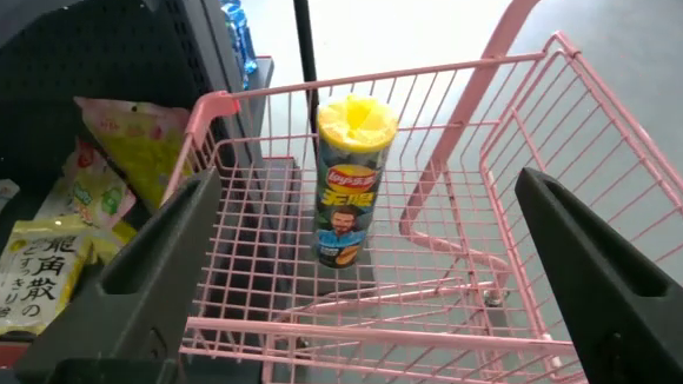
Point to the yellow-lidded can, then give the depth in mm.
(353, 183), 351 millimeters

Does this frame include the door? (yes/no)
no

